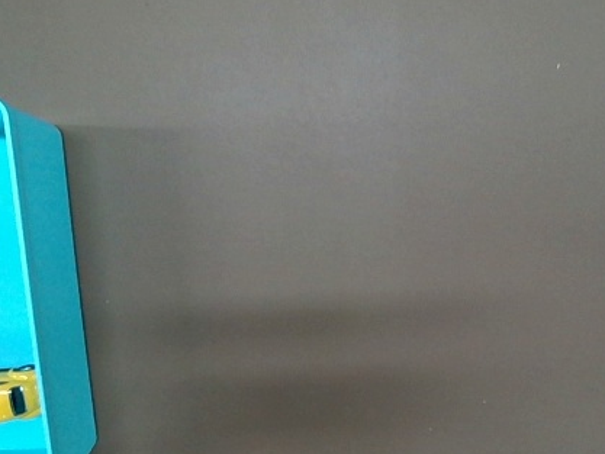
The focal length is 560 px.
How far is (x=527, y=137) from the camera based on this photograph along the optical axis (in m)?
0.494

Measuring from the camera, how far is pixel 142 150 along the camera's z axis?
0.507 m

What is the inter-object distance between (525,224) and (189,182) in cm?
30.4

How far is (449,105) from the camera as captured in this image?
494mm

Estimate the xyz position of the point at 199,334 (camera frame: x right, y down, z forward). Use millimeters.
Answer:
(-95, 100, 520)

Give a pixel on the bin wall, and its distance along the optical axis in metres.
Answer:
(64, 309), 0.478 metres

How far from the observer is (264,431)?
52.7 cm

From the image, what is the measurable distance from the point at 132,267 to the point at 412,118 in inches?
11.18

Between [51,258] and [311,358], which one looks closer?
[51,258]

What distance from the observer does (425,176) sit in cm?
50.0

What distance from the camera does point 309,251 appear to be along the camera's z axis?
1.672ft

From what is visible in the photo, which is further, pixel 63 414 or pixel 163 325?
pixel 163 325

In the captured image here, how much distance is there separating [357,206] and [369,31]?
15.0 centimetres

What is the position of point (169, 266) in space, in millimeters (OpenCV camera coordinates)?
(-121, 36, 515)

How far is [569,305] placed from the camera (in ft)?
1.659

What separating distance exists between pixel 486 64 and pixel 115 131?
32.8 centimetres

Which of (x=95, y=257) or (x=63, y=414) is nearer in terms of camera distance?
(x=63, y=414)

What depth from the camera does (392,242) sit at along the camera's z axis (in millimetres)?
506
